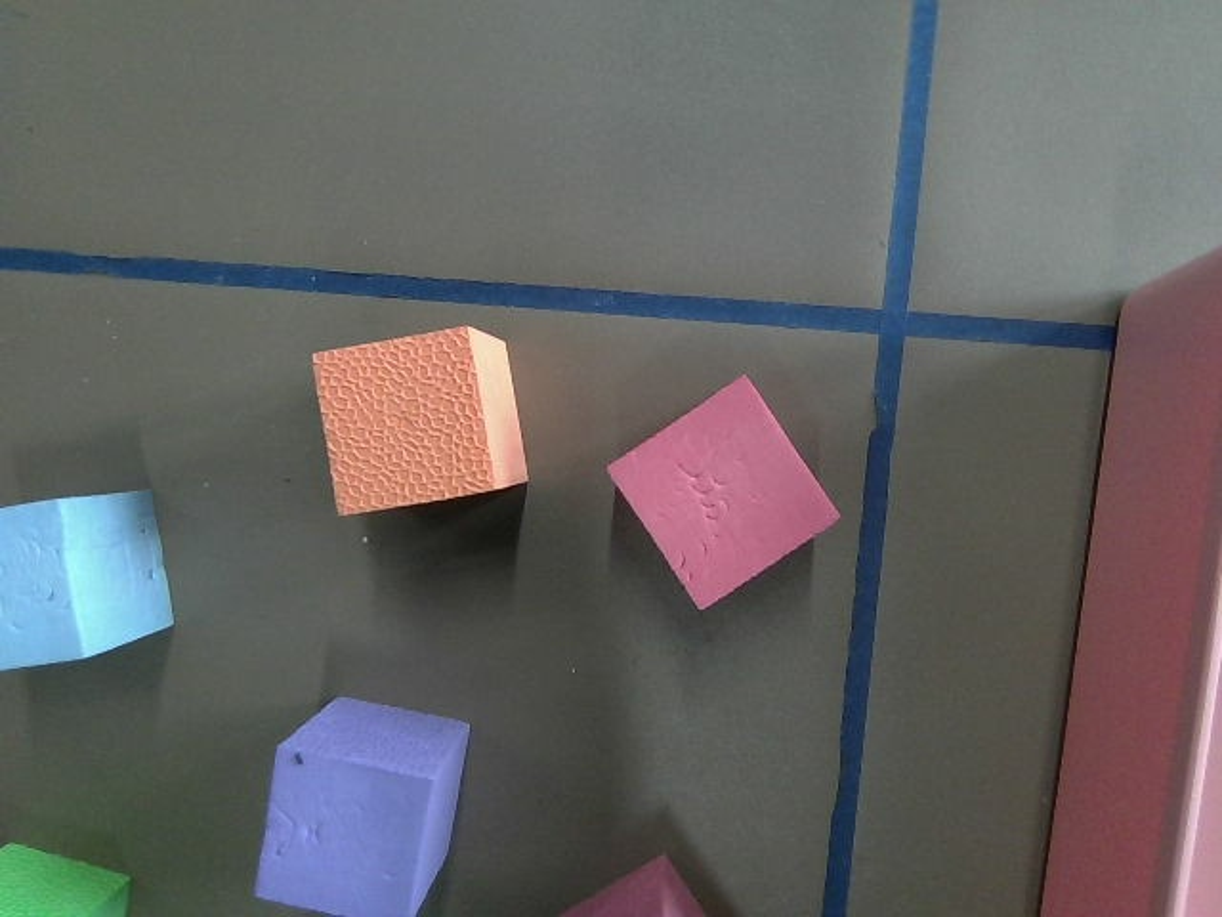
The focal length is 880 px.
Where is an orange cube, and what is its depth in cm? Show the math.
Location: (422, 428)
Endpoints: (324, 434), (515, 403)
Apparent span = √((515 - 324)² + (434 - 403)²) = 193 px
Physical span ≈ 7.5 cm
Depth = focal length × physical span / apparent span = 880 × 7.5 / 193 = 34.2 cm
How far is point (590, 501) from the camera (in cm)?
37.4
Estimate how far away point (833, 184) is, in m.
0.360
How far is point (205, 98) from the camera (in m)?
0.381
